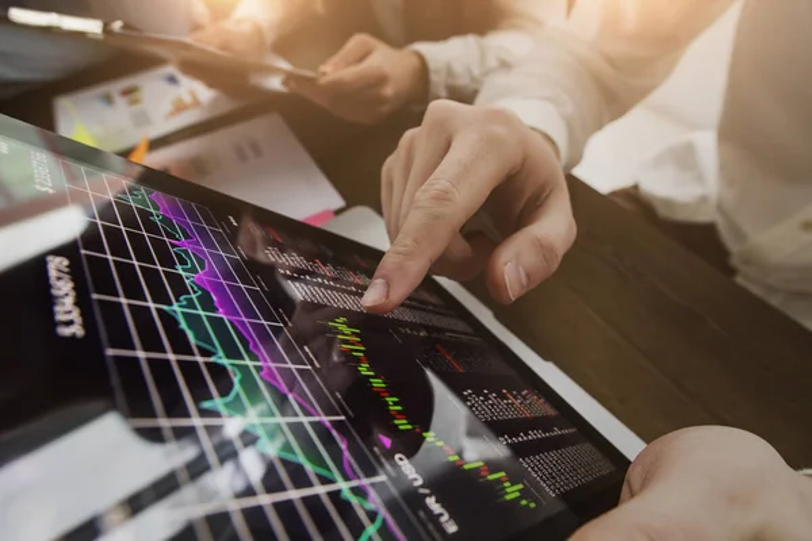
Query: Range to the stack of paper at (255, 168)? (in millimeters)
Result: Approximately 592 mm
